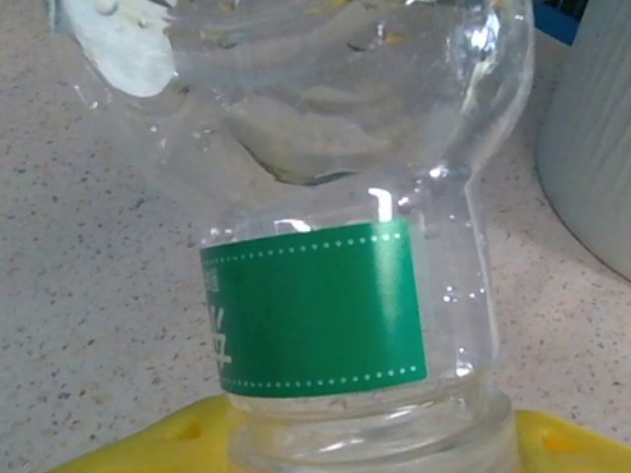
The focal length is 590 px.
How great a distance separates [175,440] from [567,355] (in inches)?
10.99

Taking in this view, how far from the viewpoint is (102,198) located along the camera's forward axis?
357mm

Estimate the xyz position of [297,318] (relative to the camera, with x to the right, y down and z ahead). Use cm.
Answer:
(-0.2, 0.9, 6.8)

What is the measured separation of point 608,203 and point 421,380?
12.29 inches

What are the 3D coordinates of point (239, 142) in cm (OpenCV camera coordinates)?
(-0.9, -1.2, 7.4)

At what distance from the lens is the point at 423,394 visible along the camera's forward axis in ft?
0.214

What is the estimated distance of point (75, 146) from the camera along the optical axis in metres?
0.383

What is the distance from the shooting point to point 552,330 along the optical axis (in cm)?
32.0

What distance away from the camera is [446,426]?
2.55 inches

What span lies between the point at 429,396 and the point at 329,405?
0.44 inches

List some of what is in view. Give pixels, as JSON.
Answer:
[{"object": "clear bottle", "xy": [341, 152]}]

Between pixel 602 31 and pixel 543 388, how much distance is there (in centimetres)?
19.7

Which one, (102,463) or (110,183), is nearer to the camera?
(102,463)

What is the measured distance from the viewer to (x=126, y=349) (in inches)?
11.68

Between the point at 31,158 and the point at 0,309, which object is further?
the point at 31,158

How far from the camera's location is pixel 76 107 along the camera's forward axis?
0.406 m

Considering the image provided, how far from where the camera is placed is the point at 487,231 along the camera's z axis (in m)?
0.364

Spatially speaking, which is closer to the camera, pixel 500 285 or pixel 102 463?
pixel 102 463
